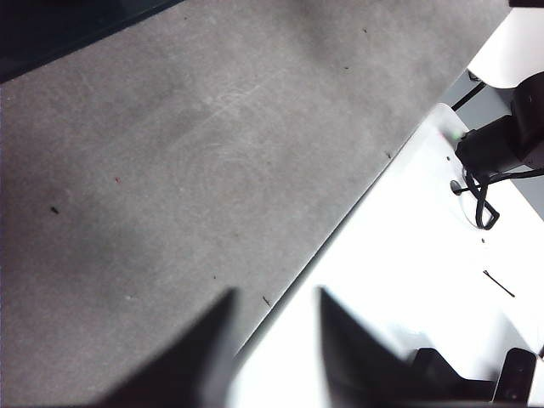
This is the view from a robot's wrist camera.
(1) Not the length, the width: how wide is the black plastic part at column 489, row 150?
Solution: ~67 mm
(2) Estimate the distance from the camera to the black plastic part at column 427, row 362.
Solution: ~344 mm
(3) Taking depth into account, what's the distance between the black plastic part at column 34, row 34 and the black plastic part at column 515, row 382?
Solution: ~438 mm
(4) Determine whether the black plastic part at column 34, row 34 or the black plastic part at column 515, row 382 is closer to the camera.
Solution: the black plastic part at column 34, row 34
